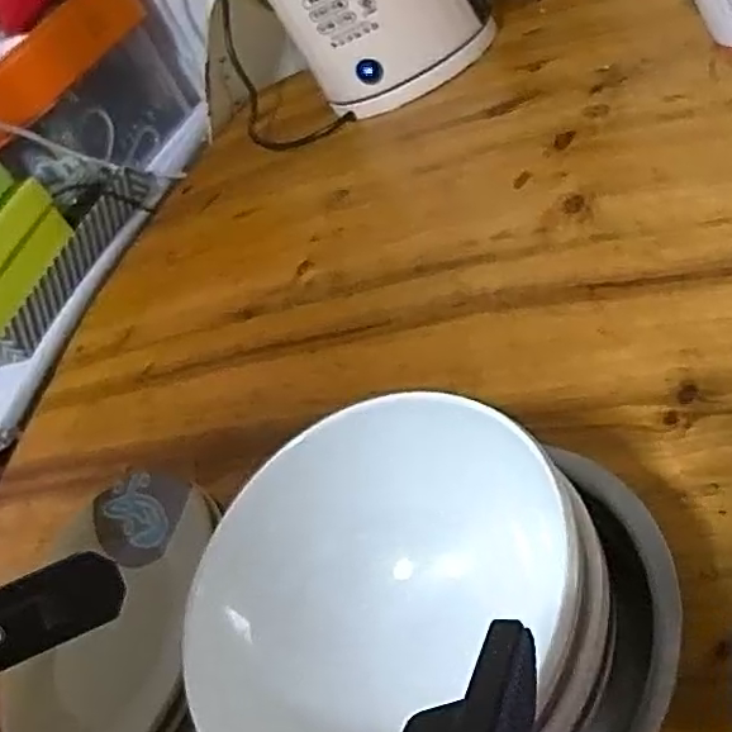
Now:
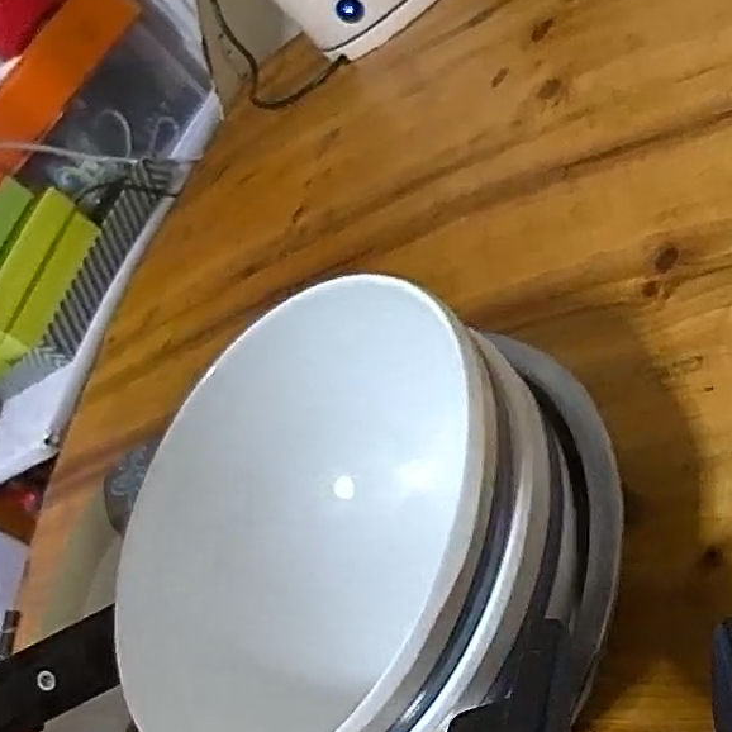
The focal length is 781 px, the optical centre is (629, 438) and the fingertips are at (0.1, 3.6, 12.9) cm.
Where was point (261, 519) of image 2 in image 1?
[324, 587]
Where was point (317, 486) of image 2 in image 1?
[378, 566]
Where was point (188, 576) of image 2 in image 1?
[247, 622]
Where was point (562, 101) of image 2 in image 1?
[588, 220]
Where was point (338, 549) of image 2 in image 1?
[388, 619]
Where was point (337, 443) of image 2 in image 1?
[401, 532]
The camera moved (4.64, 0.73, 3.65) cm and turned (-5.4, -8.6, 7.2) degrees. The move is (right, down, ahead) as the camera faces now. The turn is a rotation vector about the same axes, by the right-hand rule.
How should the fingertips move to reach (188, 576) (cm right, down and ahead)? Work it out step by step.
Match in image 1: (247, 622)
Lens distortion: too large to triangulate
Depth ≈ 16.8 cm
Right of the camera ≈ -10.9 cm
Down from the camera ≈ 3.4 cm
From the fingertips = (right, down, depth) − fingertips = (-10.9, 3.4, 16.8) − (0.1, 3.6, 12.9) = (-11.0, -0.2, 3.9) cm
Would the fingertips close on that exact spot? no
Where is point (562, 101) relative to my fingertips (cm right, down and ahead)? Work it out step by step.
Match in image 1: (588, 220)
Lens distortion: noticeable, but triangulation still works here
Corrected for the turn = (588, 220) rotated by (5.4, 8.6, -7.2) degrees = (673, 138)
Shift in x = 673 − 562 = 111 px
Pixels from centre = 673 − 629 = 44 px
Depth = (focal length × move right − pixels from centre × move ahead) / shift = (781 × 4.64 − 44 × 3.65) / 111 = (3623.84 − 160.6) / 111 = 3463.24 / 111 = 31.2 cm
Right of the camera ≈ -2.8 cm
Down from the camera ≈ -14.5 cm
From the fingertips = (right, down, depth) − fingertips = (-2.8, -14.5, 31.2) − (0.1, 3.6, 12.9) = (-2.9, -18.1, 18.3) cm
Would the fingertips close on that exact spot? no
